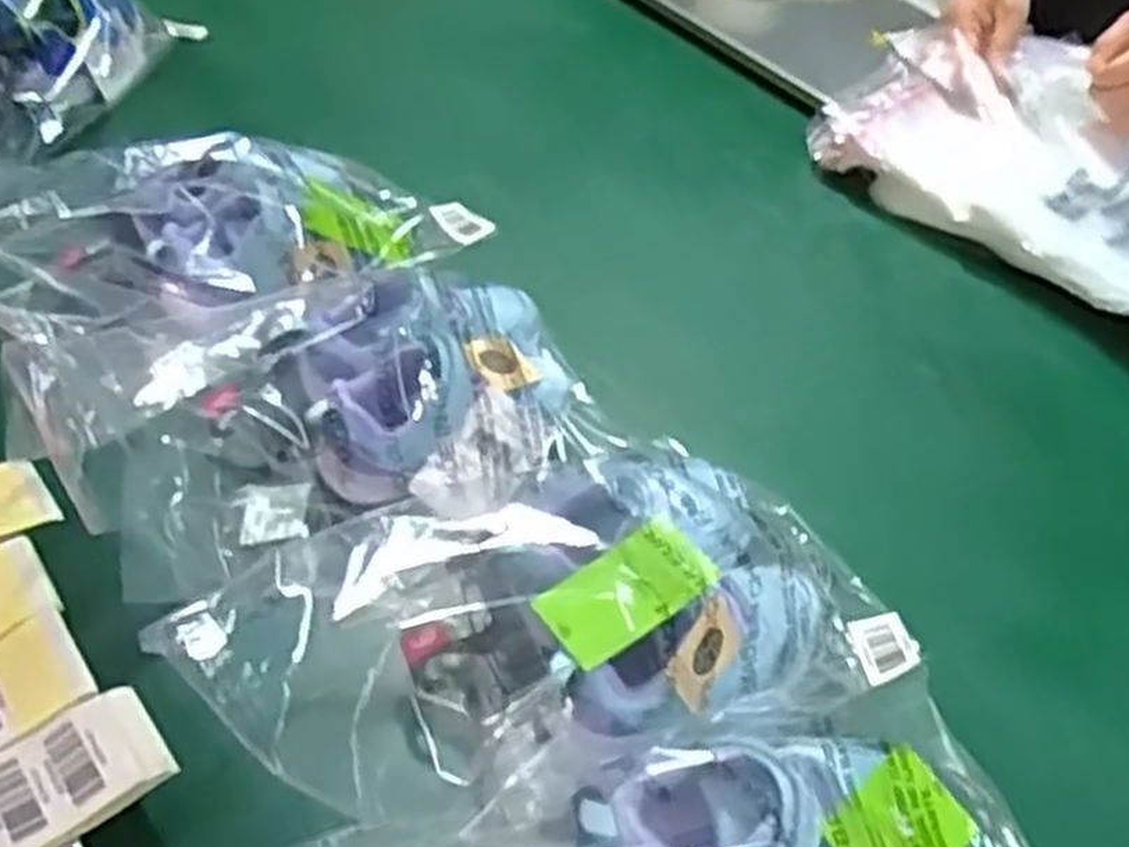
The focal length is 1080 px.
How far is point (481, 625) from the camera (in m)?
0.461
